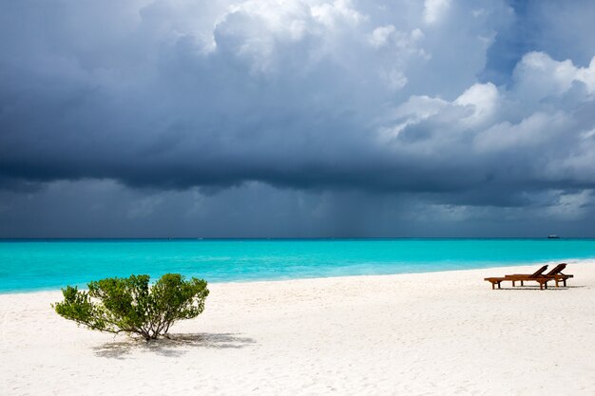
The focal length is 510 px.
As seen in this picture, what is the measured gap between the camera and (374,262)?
207 feet

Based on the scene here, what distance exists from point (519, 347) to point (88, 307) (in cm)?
946

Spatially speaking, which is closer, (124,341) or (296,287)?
(124,341)

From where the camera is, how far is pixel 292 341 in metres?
12.2

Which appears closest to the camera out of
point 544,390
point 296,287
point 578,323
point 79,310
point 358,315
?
point 544,390

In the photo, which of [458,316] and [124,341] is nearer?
[124,341]

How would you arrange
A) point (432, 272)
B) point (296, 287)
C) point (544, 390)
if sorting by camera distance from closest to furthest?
point (544, 390) < point (296, 287) < point (432, 272)

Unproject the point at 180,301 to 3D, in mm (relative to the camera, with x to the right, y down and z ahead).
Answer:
(-2700, 2383, 11656)

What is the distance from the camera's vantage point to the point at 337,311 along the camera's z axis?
57.1 ft

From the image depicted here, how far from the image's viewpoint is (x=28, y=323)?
16.7 m

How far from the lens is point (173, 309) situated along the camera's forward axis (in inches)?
464

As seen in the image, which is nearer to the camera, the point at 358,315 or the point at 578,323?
the point at 578,323

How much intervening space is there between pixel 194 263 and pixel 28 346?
51969mm

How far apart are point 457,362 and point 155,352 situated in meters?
6.29

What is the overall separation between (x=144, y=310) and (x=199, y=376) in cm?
309

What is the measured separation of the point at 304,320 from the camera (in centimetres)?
1558

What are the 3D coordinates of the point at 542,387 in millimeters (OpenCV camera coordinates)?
(3862, 3000, 7996)

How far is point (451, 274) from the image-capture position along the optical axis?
37.3 meters

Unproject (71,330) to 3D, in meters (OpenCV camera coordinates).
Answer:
(-6.70, 3.95, 15.04)

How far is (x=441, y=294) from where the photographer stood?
22.7 meters

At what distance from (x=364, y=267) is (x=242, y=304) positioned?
113 ft

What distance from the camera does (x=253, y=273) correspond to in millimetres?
44250

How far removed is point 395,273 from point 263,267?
1635 cm
